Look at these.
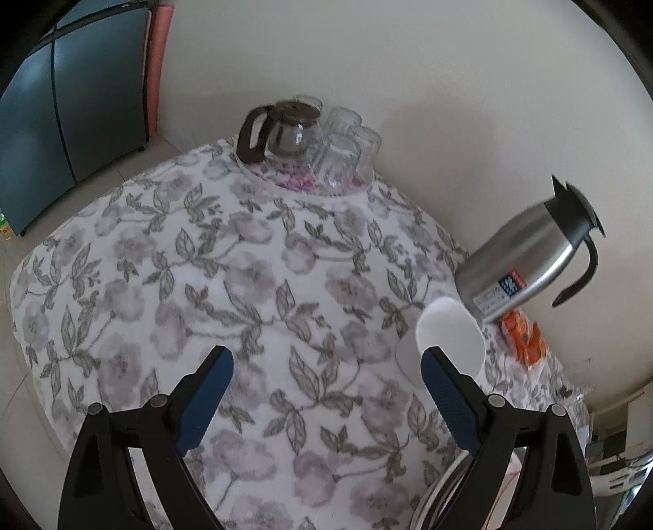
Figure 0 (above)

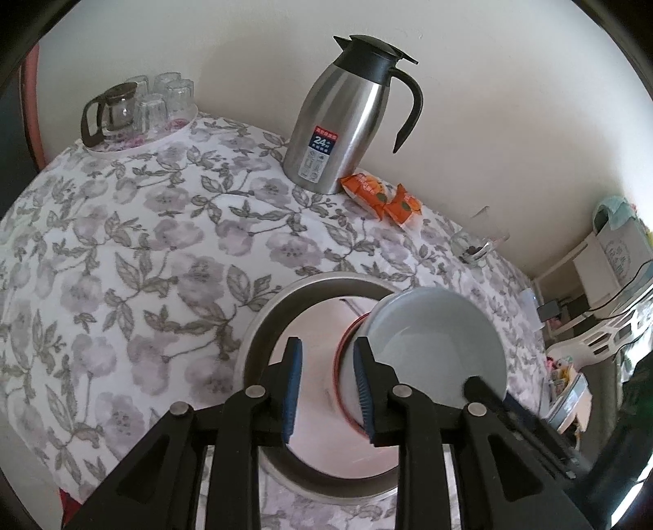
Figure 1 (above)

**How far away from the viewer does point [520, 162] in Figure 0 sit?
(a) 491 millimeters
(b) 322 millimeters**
b

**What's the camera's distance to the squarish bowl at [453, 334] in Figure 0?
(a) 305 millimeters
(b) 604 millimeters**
a

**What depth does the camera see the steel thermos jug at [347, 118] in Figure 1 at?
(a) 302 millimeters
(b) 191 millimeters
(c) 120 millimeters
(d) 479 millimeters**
a

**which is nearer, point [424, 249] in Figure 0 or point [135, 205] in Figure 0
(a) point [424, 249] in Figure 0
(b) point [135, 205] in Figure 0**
b

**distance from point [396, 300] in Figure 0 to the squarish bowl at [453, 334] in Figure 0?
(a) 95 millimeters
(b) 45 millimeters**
a

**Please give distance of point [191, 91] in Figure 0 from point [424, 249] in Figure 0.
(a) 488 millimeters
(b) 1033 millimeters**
b

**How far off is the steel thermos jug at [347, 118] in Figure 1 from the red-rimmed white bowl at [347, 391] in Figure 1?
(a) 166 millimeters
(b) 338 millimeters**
b

